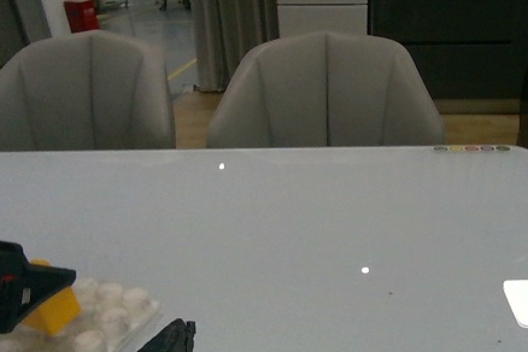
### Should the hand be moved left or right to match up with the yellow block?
left

